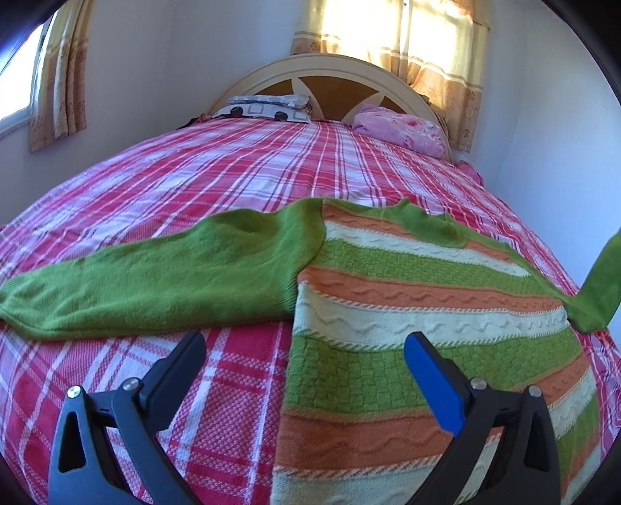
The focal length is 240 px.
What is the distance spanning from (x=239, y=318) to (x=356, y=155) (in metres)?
0.656

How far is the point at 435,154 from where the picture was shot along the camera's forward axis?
3.597ft

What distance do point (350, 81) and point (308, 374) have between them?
5.855ft

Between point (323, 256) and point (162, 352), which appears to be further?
point (323, 256)

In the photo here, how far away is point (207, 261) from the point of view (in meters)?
0.205

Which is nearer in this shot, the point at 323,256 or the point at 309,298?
the point at 309,298

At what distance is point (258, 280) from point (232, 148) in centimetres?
49.8

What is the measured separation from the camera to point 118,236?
21.5cm

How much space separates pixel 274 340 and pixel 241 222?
5.31 inches

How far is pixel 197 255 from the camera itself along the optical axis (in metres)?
0.207

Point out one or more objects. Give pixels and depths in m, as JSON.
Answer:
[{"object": "patterned pillow", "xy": [268, 106], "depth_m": 1.193}, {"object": "small knitted sweater", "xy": [419, 311], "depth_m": 0.183}, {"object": "cream headboard", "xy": [334, 65], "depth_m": 1.201}, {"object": "pink pillow", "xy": [400, 127], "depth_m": 1.112}]

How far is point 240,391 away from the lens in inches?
4.91

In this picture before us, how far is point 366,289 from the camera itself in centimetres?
19.9

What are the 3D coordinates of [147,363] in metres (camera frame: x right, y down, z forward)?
(-0.103, 0.065, 0.122)

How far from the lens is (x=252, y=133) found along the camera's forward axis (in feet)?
2.557

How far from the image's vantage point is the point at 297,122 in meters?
1.195

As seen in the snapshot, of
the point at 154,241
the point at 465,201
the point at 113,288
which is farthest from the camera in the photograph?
the point at 465,201

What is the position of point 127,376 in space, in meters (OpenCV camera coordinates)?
(-0.115, 0.072, 0.110)
